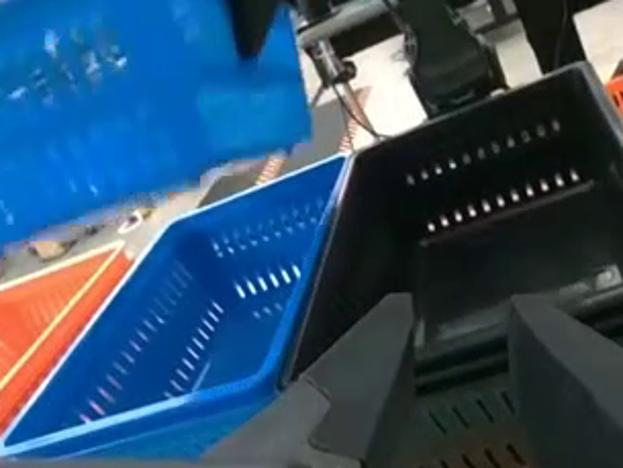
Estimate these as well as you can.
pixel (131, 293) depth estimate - 32.5 centimeters
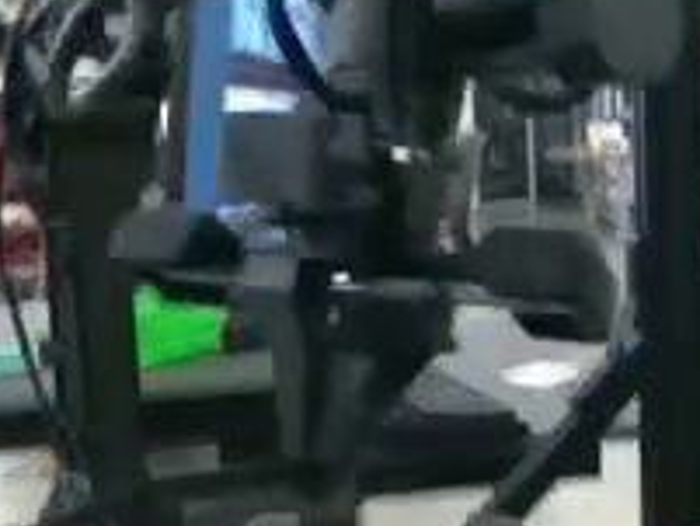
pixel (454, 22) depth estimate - 39.9 centimeters
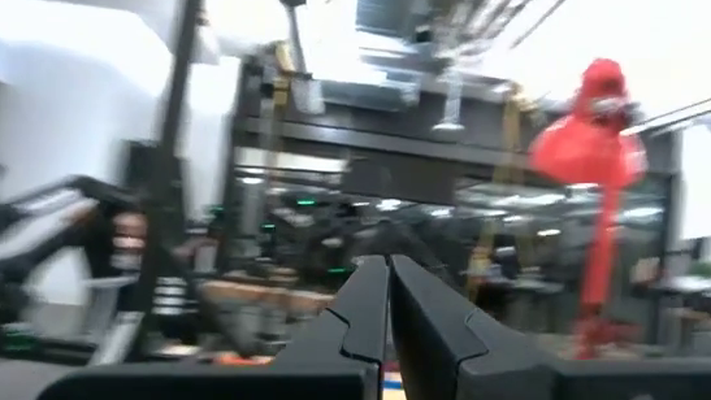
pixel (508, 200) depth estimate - 489.2 centimeters
